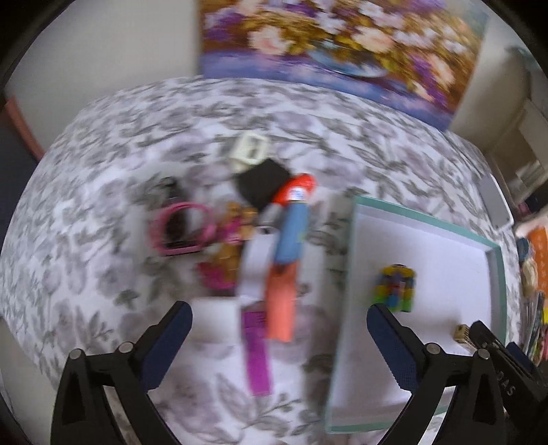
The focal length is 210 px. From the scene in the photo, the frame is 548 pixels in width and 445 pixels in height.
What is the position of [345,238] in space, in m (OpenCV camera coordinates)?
(0.072, -0.003, 0.216)

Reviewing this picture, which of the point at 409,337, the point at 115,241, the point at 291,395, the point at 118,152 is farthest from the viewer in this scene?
the point at 118,152

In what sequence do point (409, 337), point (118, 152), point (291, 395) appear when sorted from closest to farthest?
point (409, 337) < point (291, 395) < point (118, 152)

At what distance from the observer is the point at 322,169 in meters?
0.25

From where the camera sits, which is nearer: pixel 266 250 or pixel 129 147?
pixel 266 250

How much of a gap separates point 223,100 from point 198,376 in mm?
406

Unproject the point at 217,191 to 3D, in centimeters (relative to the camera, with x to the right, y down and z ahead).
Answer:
(-6.9, -5.6, 23.0)

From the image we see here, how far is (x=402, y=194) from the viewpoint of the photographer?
24.4 cm

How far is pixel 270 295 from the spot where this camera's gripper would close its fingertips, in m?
0.03

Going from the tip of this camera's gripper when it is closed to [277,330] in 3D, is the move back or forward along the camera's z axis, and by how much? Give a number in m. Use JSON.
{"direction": "forward", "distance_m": 0.029}

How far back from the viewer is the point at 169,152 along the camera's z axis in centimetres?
25.3

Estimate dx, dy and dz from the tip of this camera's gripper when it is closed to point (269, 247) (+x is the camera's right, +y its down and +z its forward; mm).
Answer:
(-6, -30, 30)

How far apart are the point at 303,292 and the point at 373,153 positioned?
0.23 meters

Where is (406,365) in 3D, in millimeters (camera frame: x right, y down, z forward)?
(52, 50, 62)

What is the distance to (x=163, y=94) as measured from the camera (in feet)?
1.07

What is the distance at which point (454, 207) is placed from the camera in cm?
24.8

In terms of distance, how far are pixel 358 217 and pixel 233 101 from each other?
29.1 centimetres

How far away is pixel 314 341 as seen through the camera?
6.90 inches

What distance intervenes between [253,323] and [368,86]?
0.46 meters

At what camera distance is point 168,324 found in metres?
0.08

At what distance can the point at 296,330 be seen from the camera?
0.18 m

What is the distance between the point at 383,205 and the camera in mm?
205

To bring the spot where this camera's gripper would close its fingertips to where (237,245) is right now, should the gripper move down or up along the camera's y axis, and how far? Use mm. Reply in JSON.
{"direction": "up", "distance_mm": 31}

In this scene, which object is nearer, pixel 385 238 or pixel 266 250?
pixel 266 250

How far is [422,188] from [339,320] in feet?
0.76

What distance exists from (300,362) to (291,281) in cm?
8.0
